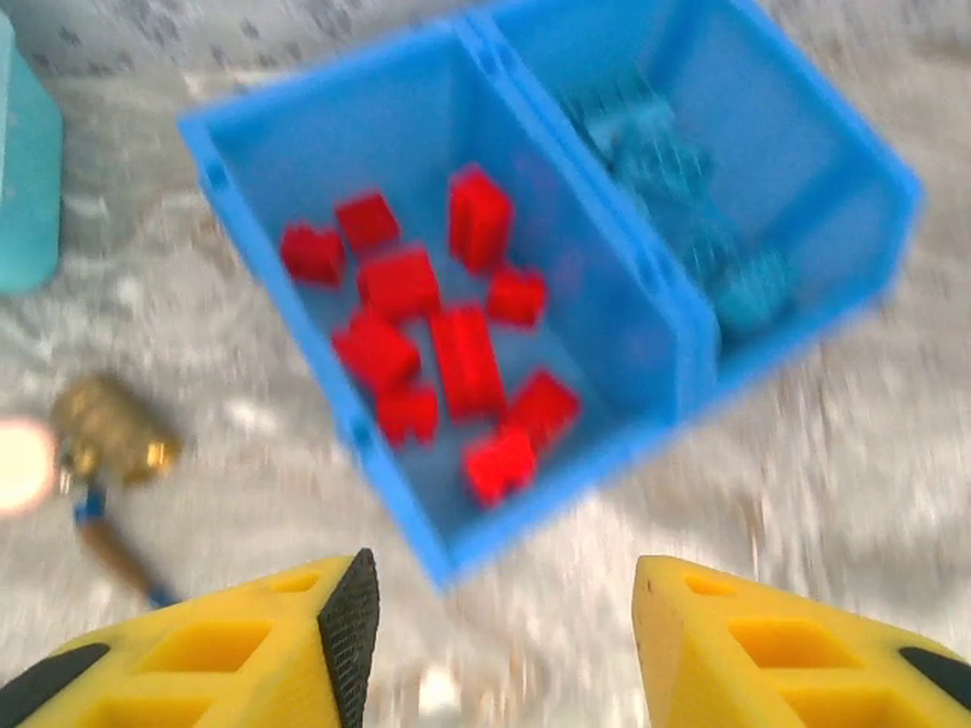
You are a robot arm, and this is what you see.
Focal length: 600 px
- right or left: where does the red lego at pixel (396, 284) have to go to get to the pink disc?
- left
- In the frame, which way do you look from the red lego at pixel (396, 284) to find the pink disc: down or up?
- down
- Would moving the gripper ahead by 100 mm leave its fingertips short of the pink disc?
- yes
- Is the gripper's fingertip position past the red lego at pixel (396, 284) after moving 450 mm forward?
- yes
